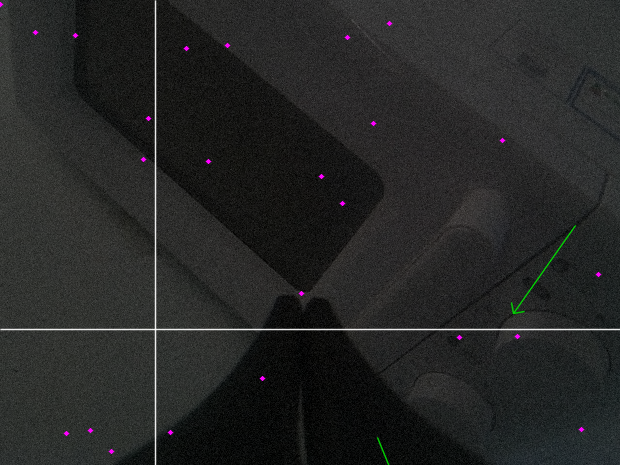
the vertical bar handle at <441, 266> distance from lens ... 19 cm.
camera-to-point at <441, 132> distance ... 19 cm.
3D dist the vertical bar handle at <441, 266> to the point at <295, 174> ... 10 cm.
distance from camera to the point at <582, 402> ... 20 cm.
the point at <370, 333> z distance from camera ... 24 cm.
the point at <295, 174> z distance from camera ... 25 cm.
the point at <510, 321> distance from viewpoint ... 21 cm.
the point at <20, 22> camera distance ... 31 cm.
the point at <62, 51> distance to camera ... 32 cm.
